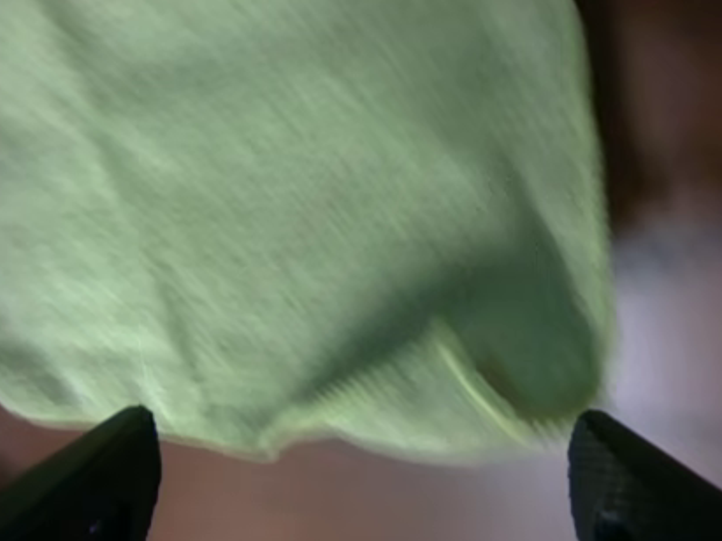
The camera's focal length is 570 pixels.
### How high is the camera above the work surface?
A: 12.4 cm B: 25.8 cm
A

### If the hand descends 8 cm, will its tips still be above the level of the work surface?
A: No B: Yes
A

